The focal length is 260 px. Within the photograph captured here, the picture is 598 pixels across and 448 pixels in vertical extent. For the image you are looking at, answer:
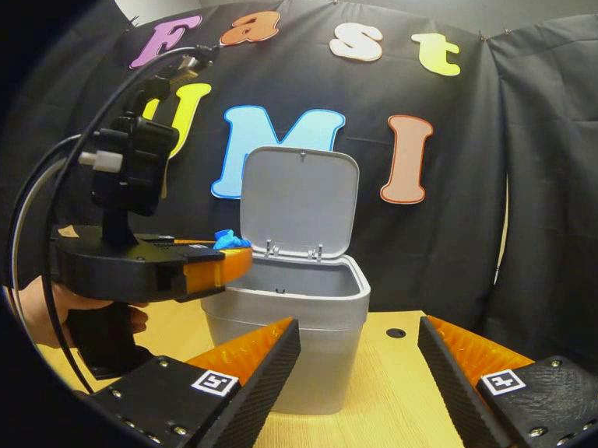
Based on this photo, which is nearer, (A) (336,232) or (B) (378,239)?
(A) (336,232)

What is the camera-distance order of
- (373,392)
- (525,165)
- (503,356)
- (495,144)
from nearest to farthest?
(503,356) < (373,392) < (525,165) < (495,144)

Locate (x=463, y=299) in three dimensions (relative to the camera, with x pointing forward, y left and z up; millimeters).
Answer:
(679, -546, -307)

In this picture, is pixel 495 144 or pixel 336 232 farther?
pixel 495 144

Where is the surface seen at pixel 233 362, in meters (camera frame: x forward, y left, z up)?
(0.097, 0.035, -0.072)

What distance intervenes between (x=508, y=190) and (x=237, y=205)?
32.65 inches

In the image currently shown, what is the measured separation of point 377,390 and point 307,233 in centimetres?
35.4

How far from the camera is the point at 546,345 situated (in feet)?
1.146

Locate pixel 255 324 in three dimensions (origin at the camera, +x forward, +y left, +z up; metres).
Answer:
(0.238, 0.051, -0.117)

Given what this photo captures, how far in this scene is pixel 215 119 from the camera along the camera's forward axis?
0.632 m

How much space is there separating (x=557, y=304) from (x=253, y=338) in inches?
30.20

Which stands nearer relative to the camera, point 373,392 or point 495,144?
point 373,392

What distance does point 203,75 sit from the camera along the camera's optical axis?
620 mm

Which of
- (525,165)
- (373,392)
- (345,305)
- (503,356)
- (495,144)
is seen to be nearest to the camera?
(503,356)

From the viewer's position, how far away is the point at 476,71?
56.9cm

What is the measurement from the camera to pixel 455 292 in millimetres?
685

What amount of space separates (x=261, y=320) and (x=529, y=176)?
2.606ft

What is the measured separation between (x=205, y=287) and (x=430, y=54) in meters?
0.969

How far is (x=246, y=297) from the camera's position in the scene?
230 mm

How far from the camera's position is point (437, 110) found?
2.003 feet

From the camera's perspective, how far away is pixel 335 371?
0.264 metres

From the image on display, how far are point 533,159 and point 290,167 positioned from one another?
704mm

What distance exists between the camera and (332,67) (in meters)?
0.609
